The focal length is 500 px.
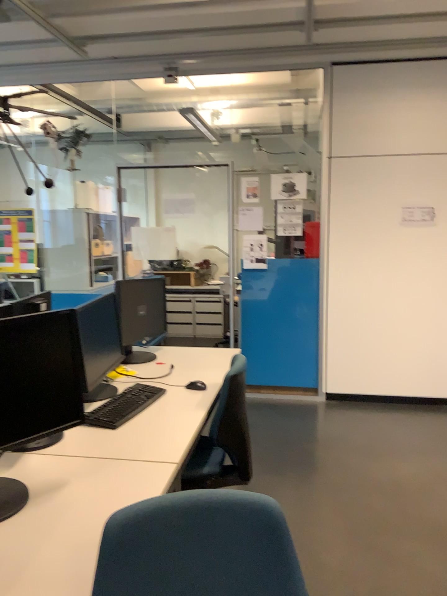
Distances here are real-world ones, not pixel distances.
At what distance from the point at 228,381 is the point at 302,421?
76.8 inches

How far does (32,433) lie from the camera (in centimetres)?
142

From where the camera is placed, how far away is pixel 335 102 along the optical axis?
4.06m

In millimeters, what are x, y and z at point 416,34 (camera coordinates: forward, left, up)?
(3406, -1319, 1792)

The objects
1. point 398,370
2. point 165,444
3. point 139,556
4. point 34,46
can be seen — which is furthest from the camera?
point 398,370

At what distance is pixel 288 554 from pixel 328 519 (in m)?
1.72

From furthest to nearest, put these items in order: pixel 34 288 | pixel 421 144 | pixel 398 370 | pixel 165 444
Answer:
pixel 34 288, pixel 398 370, pixel 421 144, pixel 165 444

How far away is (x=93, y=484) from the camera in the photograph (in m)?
1.50

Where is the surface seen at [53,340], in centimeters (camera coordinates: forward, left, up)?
(147, 51, -13)

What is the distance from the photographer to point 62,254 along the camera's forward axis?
466 centimetres

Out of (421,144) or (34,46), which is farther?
(421,144)

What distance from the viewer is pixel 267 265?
14.3ft

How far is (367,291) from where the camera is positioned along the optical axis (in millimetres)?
4227

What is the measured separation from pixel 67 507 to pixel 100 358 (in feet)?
3.22

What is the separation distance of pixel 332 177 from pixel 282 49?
1076mm

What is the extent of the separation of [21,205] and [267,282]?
2452 mm

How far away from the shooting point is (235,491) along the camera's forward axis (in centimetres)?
104

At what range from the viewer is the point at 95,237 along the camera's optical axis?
4.77 meters

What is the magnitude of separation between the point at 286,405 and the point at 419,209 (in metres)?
1.97

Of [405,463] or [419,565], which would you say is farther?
[405,463]

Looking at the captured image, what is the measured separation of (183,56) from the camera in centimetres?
376

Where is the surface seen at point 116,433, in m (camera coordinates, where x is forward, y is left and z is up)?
(1.88, 0.41, -0.52)

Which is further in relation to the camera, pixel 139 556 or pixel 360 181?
pixel 360 181
